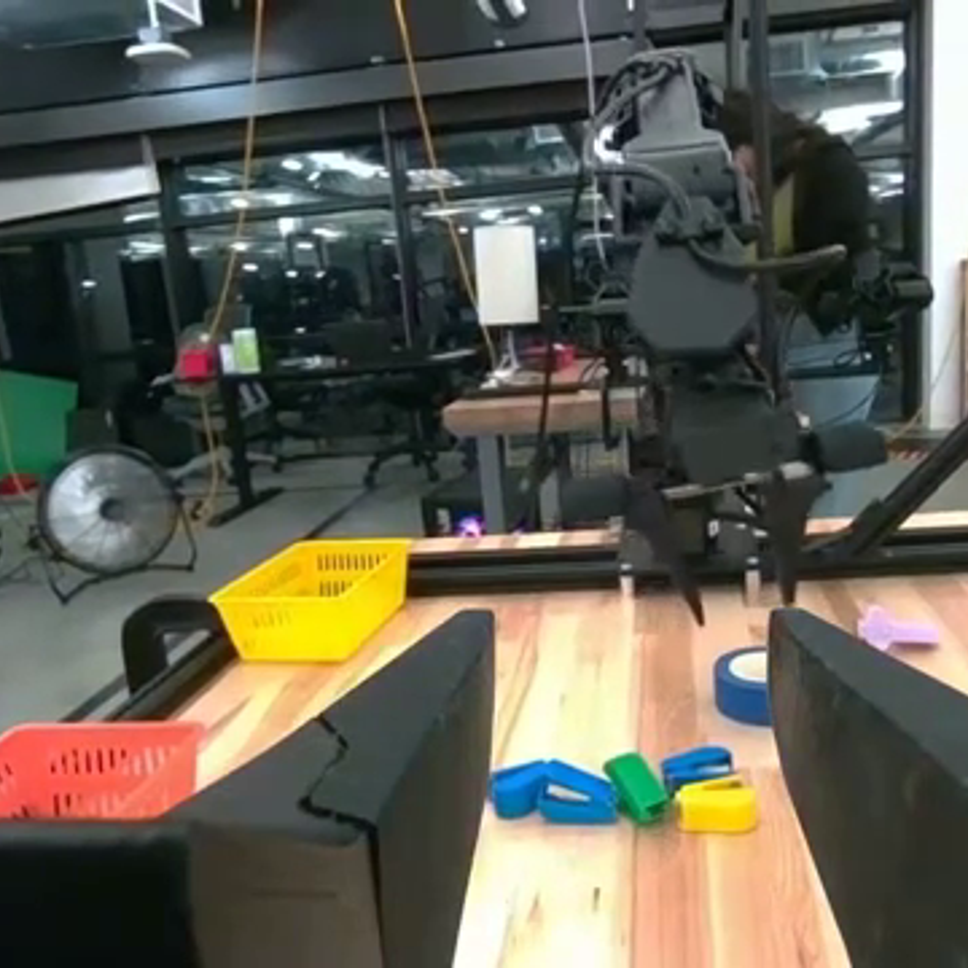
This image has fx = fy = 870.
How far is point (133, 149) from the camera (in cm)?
464.9
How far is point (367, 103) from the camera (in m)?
4.579
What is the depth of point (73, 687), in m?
2.738
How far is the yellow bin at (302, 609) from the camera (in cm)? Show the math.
Physical size ≈ 15.5 cm
Opposite edges: (211, 600), (401, 600)
Size in pixels = 401 − 211 = 190 px
Distance from the camera = focal length × physical size ÷ size in pixels = 870 × 15.5 ÷ 190 = 71.0 cm
